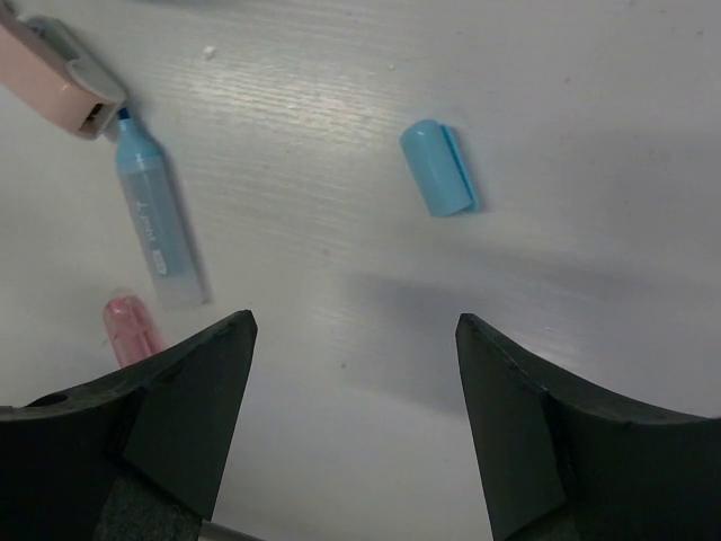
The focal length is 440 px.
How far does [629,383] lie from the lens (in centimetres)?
20.7

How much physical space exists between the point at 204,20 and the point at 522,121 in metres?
0.151

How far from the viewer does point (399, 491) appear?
0.812ft

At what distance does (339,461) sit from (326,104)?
191 mm

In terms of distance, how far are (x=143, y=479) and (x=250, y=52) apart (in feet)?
0.603

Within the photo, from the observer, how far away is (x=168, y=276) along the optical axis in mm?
227

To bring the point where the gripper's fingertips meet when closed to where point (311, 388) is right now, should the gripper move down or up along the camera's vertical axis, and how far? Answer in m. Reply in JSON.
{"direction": "down", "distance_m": 0.047}

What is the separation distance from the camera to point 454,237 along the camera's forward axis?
205 mm

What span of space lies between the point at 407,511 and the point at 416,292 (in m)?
0.131

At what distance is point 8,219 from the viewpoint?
9.83 inches

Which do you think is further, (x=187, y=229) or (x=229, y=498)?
(x=229, y=498)

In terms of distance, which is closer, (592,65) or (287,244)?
(592,65)

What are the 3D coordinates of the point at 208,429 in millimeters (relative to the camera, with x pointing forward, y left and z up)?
(111, 41, -41)

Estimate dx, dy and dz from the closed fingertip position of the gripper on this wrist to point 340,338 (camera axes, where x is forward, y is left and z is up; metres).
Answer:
(0.081, 0.009, -0.018)

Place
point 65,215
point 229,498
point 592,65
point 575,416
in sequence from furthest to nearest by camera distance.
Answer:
point 229,498
point 65,215
point 592,65
point 575,416

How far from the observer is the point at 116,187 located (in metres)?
0.232

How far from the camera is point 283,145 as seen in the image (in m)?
0.210

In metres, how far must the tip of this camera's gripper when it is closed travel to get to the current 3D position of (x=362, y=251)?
0.072

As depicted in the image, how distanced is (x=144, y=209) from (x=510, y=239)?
6.98 inches

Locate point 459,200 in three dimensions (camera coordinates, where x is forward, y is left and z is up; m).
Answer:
(0.182, -0.037, 0.028)

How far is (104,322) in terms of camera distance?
24.7cm

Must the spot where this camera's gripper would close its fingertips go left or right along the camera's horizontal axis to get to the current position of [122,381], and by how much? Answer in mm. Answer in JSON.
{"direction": "left", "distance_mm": 43}

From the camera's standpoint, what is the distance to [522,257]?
202 millimetres

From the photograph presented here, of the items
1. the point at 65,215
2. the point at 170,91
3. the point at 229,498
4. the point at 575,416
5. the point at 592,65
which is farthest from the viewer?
the point at 229,498

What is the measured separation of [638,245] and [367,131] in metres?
0.129

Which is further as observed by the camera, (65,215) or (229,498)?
(229,498)

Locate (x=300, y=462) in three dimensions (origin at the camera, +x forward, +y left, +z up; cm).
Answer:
(25.5, 4.1, -11.3)
